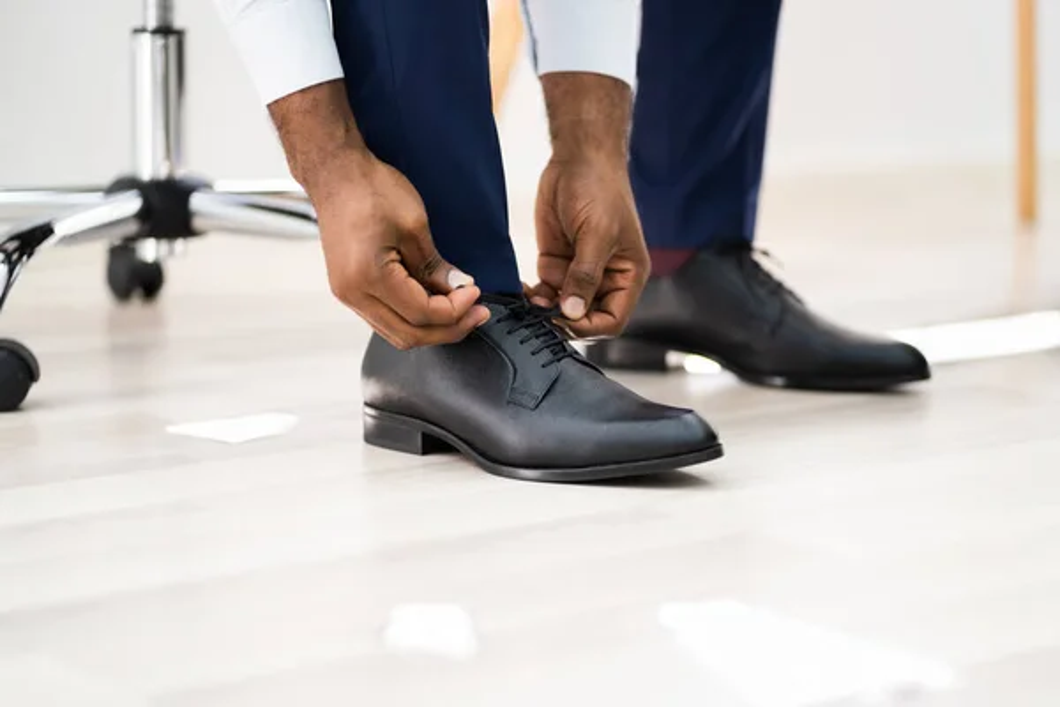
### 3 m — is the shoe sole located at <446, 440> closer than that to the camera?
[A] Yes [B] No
[A] Yes

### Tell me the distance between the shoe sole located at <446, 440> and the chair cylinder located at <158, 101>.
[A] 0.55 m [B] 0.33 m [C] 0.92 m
[C] 0.92 m

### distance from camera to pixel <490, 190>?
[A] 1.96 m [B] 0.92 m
[A] 1.96 m

